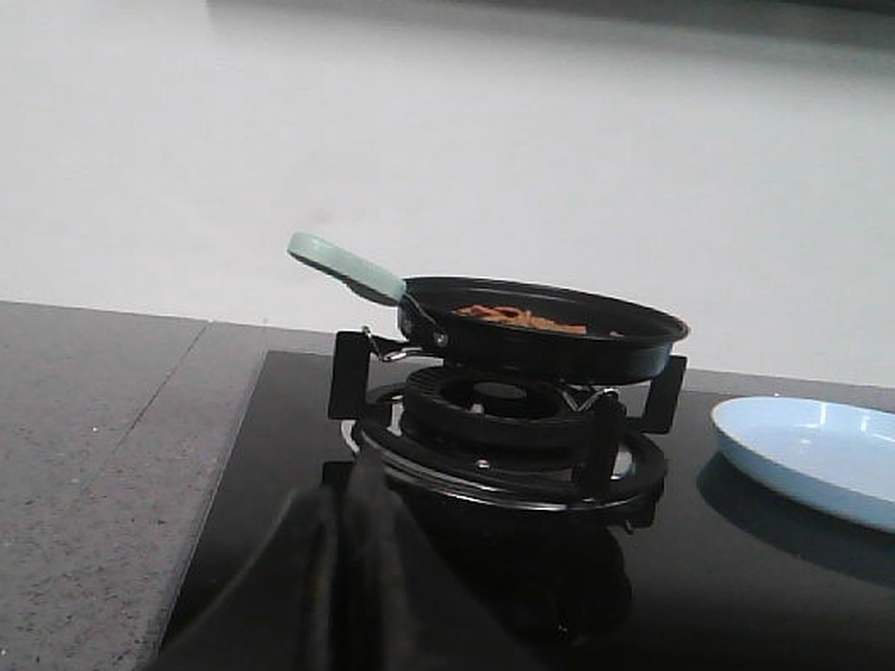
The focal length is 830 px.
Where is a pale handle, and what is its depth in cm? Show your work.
Position in the image: (343, 267)
Edge pixels: (289, 241), (402, 297)
Size in the image = √((402 − 289)² + (297 − 241)²) = 126 px
True size ≈ 6.1 cm
Distance = focal length × true size ÷ size in the image = 830 × 6.1 ÷ 126 = 40.2 cm
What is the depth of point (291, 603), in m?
0.09
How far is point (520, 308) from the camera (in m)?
0.55
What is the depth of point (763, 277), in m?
0.74
